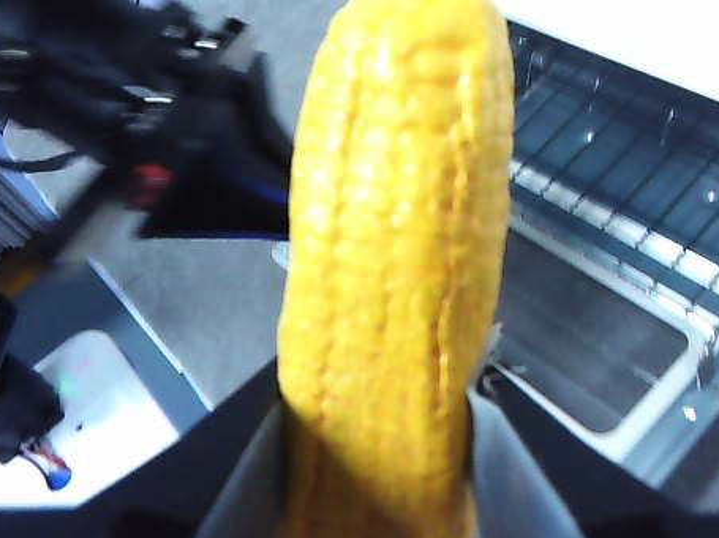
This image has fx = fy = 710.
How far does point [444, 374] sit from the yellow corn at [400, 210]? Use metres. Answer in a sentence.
As the crow flies, the yellow corn at [400, 210] to point [444, 374] is 0.026 m.

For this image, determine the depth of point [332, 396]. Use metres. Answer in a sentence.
From where the picture was taken, point [332, 396] is about 0.108 m away.

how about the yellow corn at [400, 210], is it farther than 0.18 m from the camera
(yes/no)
no

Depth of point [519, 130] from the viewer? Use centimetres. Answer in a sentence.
Relative to the camera, point [519, 130] sits at a depth of 56.3 cm.

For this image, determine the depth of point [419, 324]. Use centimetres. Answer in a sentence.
The estimated depth of point [419, 324] from the camera is 10.4 cm.

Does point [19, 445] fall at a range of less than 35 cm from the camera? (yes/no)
no

